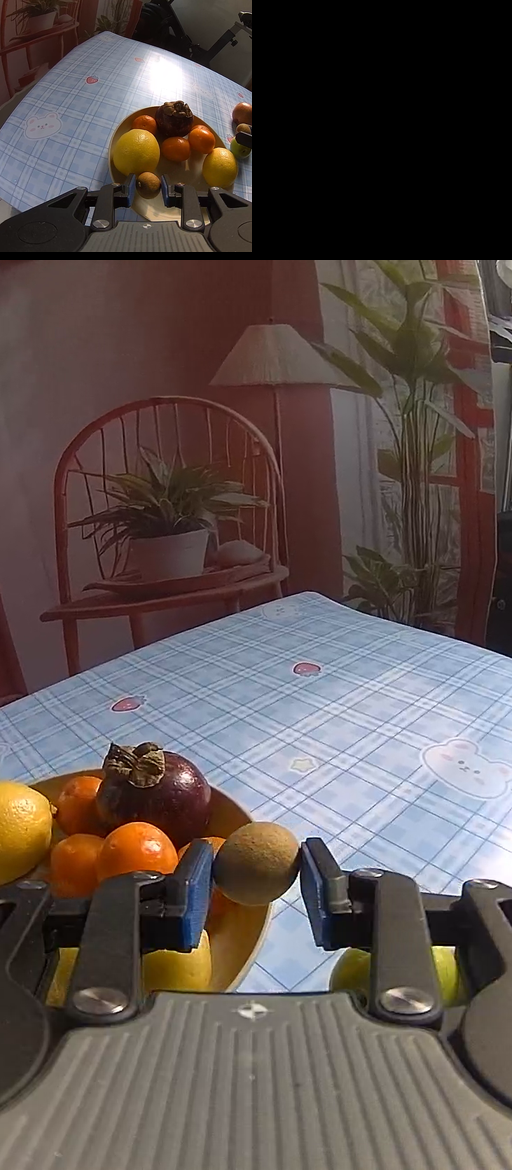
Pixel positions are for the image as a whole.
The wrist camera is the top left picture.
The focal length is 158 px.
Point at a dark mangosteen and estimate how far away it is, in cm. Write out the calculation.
Location: (174, 119)
Opposite edges: (155, 121), (193, 117)
Apparent size = sqrt((193 - 155)^2 + (121 - 117)^2) = 38 px
Physical size ≈ 5.5 cm
Depth = focal length * physical size / apparent size = 158 * 5.5 / 38 = 22.9 cm
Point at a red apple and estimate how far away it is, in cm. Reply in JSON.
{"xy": [245, 113], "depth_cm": 30.6}
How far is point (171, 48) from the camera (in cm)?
101.8
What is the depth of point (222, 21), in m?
0.859
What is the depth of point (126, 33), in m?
0.929
